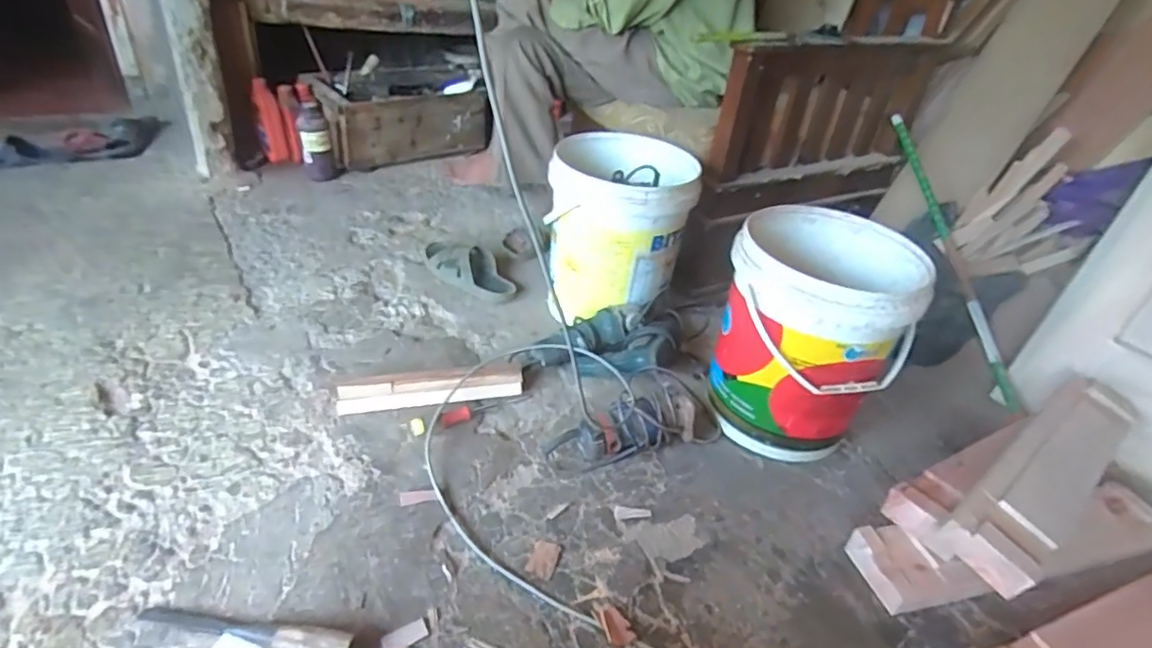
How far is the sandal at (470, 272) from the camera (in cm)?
148.2
